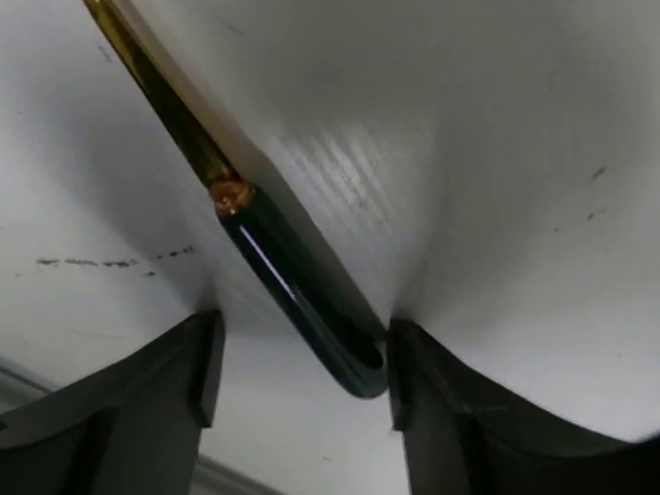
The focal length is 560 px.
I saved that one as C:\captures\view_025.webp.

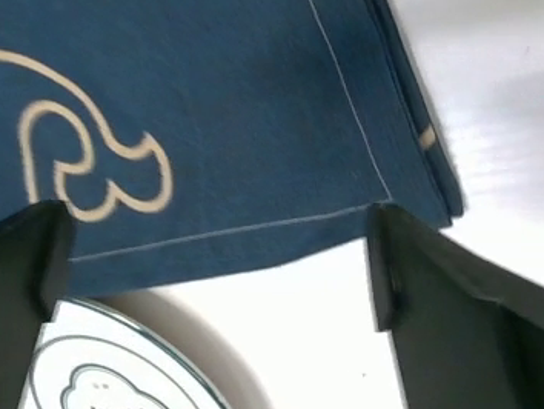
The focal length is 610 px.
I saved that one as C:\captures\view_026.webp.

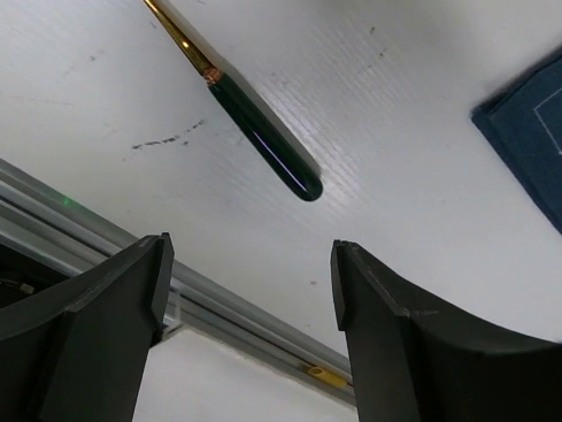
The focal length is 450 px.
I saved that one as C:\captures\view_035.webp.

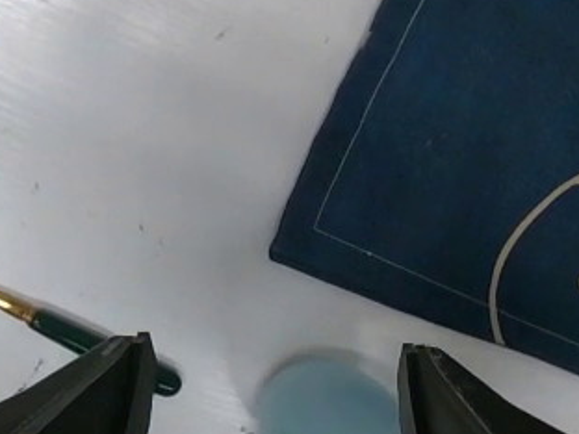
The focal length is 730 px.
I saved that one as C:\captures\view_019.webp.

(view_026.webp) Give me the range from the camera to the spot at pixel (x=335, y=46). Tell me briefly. It's roughly 19.6 cm from the lens.
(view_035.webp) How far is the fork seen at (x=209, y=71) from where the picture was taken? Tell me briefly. It's 18.5 cm away.
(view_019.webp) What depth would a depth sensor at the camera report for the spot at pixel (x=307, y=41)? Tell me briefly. About 35.1 cm from the camera.
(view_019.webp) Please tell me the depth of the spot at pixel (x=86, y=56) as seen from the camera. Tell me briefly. That's 33.0 cm.
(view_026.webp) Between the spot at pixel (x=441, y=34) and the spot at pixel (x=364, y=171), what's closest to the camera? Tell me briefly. That's the spot at pixel (x=441, y=34).
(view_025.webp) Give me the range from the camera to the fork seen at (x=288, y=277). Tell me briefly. I'd say 12.0 cm.
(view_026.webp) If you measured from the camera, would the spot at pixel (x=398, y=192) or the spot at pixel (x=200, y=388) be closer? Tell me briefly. Should be the spot at pixel (x=398, y=192).
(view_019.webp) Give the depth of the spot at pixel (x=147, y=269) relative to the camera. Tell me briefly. About 36.3 cm.
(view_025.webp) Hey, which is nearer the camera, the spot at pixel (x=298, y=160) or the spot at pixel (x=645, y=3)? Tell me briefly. The spot at pixel (x=645, y=3) sits closer.
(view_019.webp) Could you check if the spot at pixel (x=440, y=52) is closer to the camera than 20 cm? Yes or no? No
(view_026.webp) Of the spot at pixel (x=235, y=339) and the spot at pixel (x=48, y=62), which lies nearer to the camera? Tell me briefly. The spot at pixel (x=48, y=62) is the nearer one.
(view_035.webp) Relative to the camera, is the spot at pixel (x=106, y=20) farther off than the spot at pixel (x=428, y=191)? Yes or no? No
